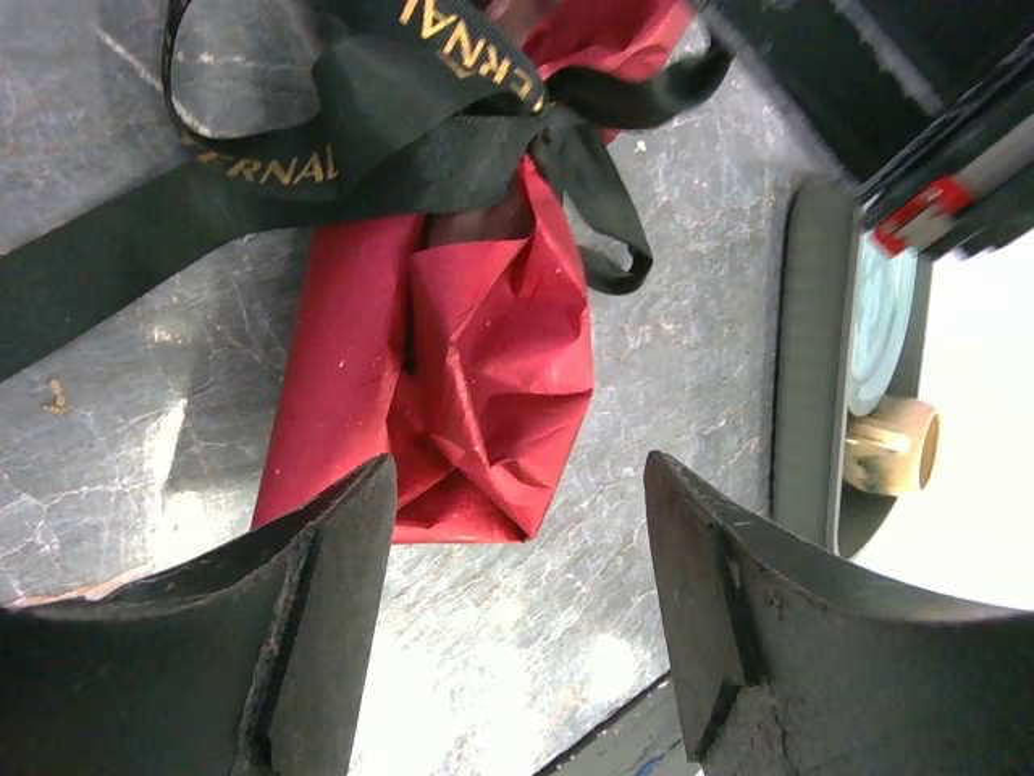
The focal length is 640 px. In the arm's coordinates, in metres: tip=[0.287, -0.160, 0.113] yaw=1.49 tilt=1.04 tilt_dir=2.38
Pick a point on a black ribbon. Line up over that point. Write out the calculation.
Black ribbon: at (374, 97)
Going straight down, the gripper lands at: (388, 436)
Error right in the picture ≈ -0.018 m
Error up in the picture ≈ 0.086 m
Picture right, in the arm's axes = (cos(yaw), sin(yaw)) = (cos(1.49), sin(1.49)) = (0.081, 0.997)
Picture up, in the arm's axes = (-sin(yaw), cos(yaw)) = (-0.997, 0.081)
Move = error right * picture right + error up * picture up = -0.018 * (0.081, 0.997) + 0.086 * (-0.997, 0.081) = (-0.087, -0.011) m
Target = tip + move = (0.287, -0.160) + (-0.087, -0.011) = (0.200, -0.171) m
Distance to move = sqrt((-0.087)^2 + (-0.011)^2) = 0.088 m
Lined up before the move (within 0.02 m)? 0.088 >= 0.02, so no
